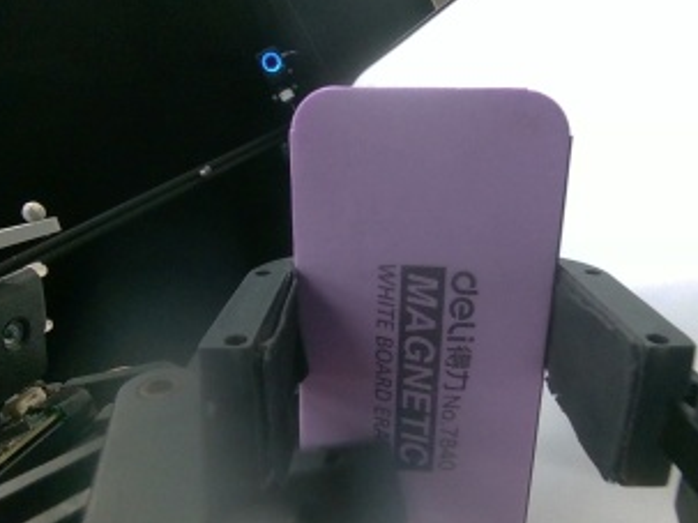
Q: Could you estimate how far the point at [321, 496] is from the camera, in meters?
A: 0.097m
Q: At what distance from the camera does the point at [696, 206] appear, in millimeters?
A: 165mm
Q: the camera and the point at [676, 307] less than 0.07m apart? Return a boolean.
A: False
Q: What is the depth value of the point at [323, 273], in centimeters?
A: 8.9cm
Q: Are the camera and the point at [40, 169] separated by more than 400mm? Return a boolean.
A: True
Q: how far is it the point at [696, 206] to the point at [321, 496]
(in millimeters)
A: 157mm
